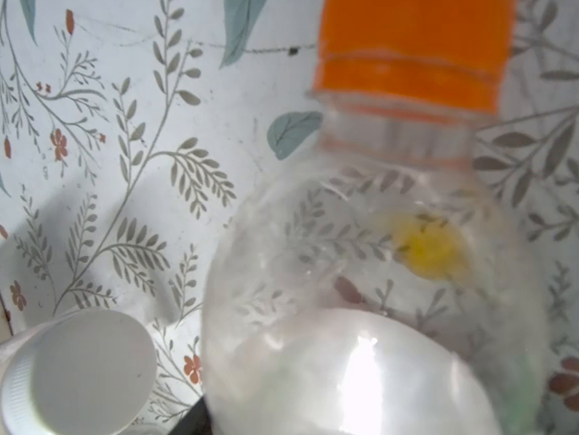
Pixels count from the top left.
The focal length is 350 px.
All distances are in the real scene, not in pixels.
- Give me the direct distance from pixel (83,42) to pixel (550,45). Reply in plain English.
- The vector from pixel (83,42) to pixel (550,45) has a length of 165 mm.
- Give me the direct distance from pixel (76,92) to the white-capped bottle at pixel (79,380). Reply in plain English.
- The vector from pixel (76,92) to the white-capped bottle at pixel (79,380) has a length of 108 mm.
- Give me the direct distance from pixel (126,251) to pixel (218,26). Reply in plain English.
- The vector from pixel (126,251) to pixel (218,26) has a length of 99 mm.
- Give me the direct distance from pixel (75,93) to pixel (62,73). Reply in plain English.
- The vector from pixel (75,93) to pixel (62,73) has a length of 11 mm.
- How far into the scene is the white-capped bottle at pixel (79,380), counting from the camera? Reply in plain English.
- The distance between the lens and the white-capped bottle at pixel (79,380) is 121 mm.
